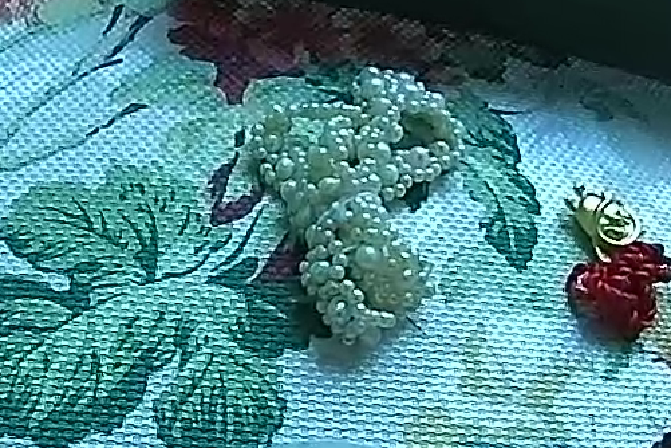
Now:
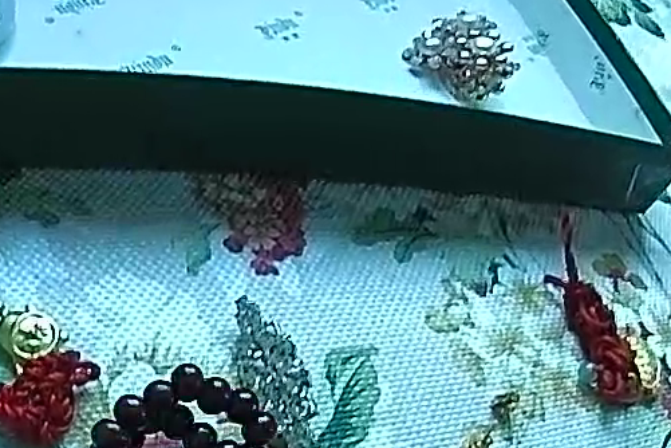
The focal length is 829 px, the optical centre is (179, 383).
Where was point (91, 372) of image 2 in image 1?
[668, 272]
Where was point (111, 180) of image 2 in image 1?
[651, 89]
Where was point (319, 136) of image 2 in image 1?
out of view
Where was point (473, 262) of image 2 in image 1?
out of view
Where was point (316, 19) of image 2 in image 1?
out of view
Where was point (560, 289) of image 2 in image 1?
out of view
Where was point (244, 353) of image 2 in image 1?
out of view
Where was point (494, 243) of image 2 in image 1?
out of view
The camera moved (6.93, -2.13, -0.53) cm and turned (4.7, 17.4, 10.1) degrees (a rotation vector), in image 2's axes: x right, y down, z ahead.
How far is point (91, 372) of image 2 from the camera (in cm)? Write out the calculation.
Same point in image 1: (668, 272)
Lens distortion: too large to triangulate
Depth ≈ 18.4 cm
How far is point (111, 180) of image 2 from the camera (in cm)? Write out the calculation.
Same point in image 1: (651, 89)
Lens distortion: too large to triangulate
Depth ≈ 22.5 cm
